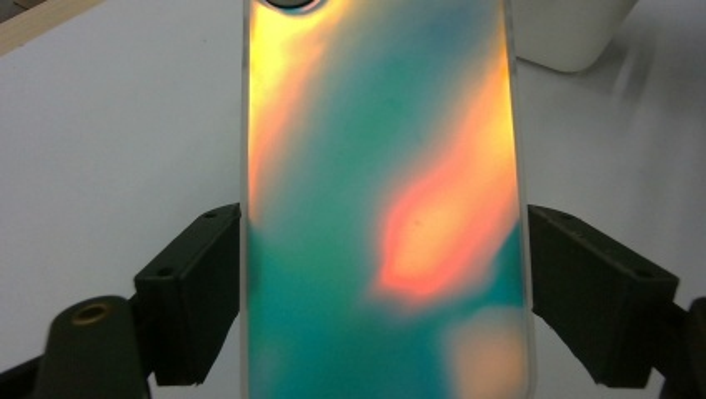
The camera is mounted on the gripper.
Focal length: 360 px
Question: Distance from camera to the case near (x=383, y=206): does it exceed 200 millimetres? Answer yes or no.
Answer: no

Question: From where this photo was taken, how far away is the spot at pixel (x=282, y=218) in millimeters? Leave out the unit.
Answer: 79

Question: How far is the spot at pixel (x=363, y=165) from where the picture was taken in millimeters? Leave out the unit.
Answer: 80

Question: What's the as-the-crow-flies distance from the case near (x=383, y=206) to the spot at pixel (x=515, y=32) in millimeters? Leave out the unit.
Answer: 239

Question: Report the depth value at the spot at pixel (x=593, y=310). Use millimeters. Leave out the unit.
Answer: 70

Question: What's the distance to the spot at pixel (x=665, y=147) from the camera position in millimeters? Leave out the unit.
Answer: 229

Question: Camera distance of the spot at pixel (x=487, y=128) in millimeters? Leave out the unit.
Answer: 82

Question: Which is closest to the camera between the spot at pixel (x=515, y=32) and the spot at pixel (x=478, y=182)?
Answer: spot at pixel (x=478, y=182)

